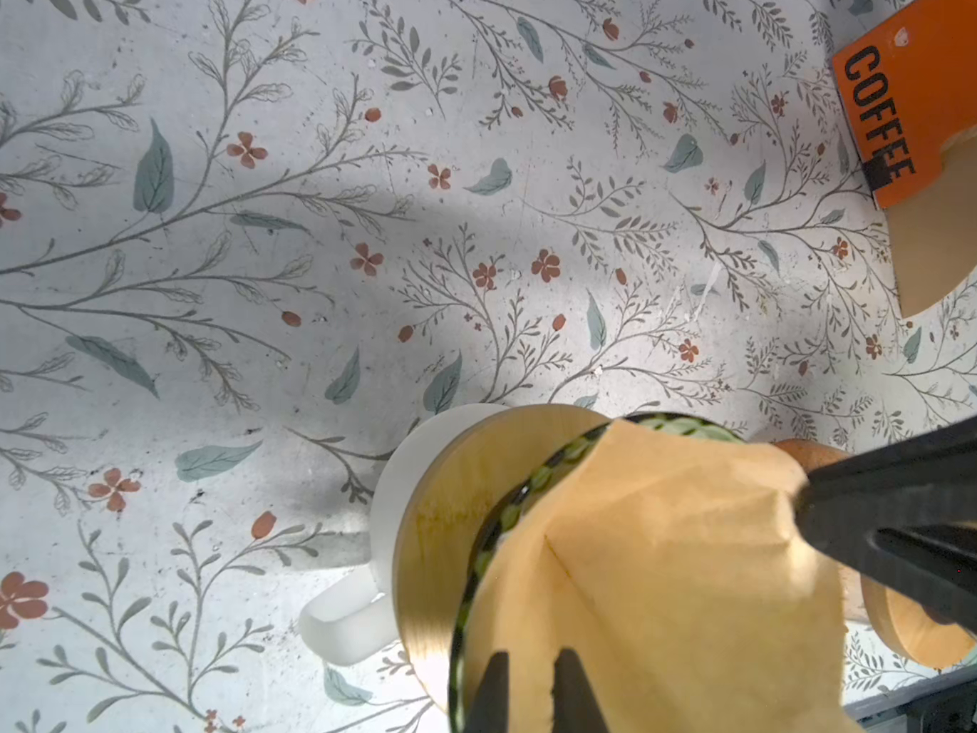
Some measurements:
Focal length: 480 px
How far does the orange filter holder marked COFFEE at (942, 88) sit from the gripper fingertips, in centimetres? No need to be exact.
43

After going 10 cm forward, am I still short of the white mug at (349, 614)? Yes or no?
no

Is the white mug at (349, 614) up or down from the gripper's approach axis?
down

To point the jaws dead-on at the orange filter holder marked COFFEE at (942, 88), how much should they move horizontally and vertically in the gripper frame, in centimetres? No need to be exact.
right 27, up 12

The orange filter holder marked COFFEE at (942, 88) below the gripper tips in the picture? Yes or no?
no

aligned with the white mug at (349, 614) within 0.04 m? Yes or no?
no

